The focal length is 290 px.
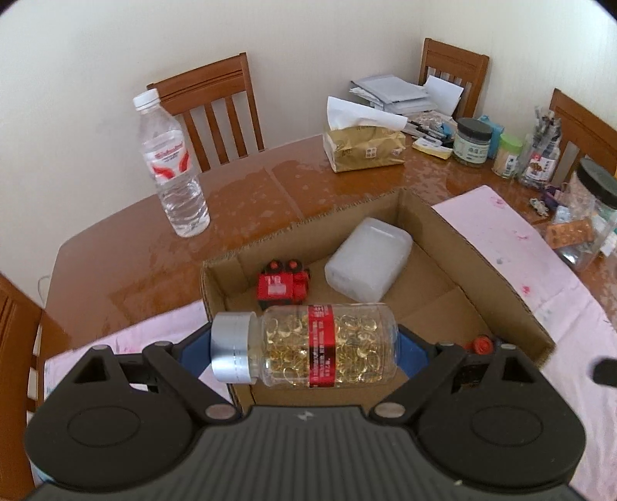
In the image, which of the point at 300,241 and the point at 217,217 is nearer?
the point at 300,241

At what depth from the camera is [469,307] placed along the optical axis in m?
0.266

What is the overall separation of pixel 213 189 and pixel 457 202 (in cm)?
40.9

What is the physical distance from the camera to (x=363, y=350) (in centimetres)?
12.0

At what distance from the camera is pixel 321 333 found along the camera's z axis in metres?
0.123

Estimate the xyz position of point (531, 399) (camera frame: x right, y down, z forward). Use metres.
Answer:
(0.059, 0.037, 0.051)

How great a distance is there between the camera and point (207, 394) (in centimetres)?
6.5

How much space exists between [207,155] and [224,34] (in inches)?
19.60

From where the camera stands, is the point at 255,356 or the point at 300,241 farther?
the point at 300,241

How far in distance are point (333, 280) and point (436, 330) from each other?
0.385 feet

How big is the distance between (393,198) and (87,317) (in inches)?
17.75

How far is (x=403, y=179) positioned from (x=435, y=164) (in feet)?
0.297

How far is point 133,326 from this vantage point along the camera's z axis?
1.024 ft

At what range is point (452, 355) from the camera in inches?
3.31

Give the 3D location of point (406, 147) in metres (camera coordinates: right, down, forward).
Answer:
(0.201, -0.224, 0.516)

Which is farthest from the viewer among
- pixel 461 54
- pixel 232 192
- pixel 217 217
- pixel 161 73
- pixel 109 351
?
pixel 461 54

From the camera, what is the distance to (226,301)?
30.5 centimetres

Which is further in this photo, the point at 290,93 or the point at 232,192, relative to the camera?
the point at 290,93

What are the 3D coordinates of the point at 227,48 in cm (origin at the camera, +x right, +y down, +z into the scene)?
(-29.4, -79.1, 83.3)

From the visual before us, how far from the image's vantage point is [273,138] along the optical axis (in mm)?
1190

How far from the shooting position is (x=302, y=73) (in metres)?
1.027

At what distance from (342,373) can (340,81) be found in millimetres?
1326

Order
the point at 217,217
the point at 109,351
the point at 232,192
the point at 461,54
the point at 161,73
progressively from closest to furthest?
the point at 109,351 < the point at 217,217 < the point at 232,192 < the point at 161,73 < the point at 461,54
